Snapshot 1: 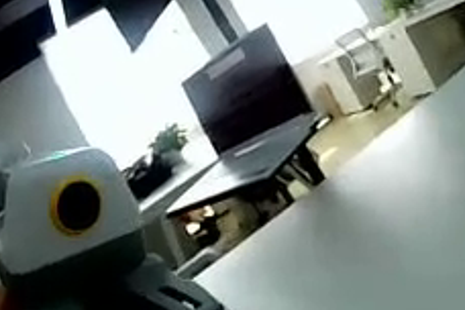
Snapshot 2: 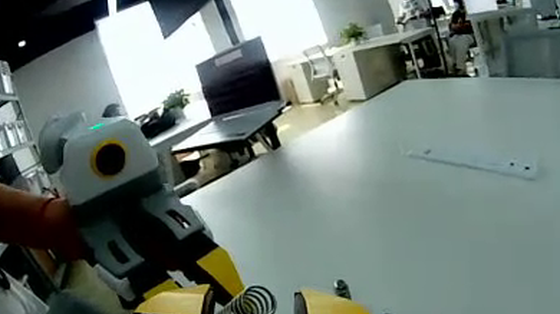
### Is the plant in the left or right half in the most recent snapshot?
Left

